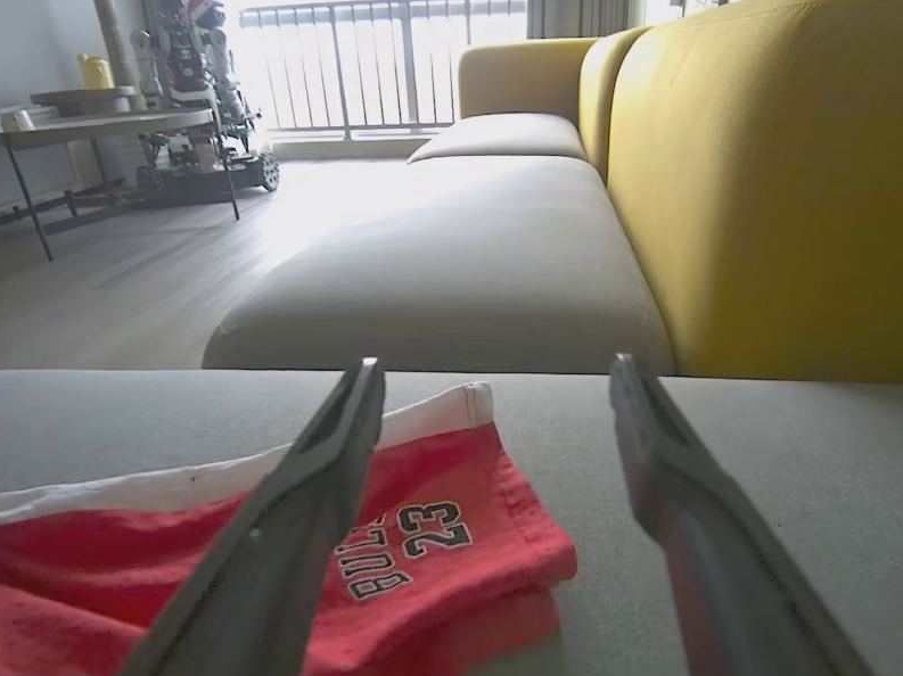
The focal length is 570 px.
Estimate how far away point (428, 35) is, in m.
3.394
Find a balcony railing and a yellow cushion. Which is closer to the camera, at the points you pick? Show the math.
Balcony railing: at (346, 63), depth ≈ 349.9 cm
Yellow cushion: at (858, 112), depth ≈ 43.5 cm
Comparison: 43.5 < 349.9
Closer to the camera: yellow cushion
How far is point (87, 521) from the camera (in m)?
0.262
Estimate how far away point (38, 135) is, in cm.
197.9
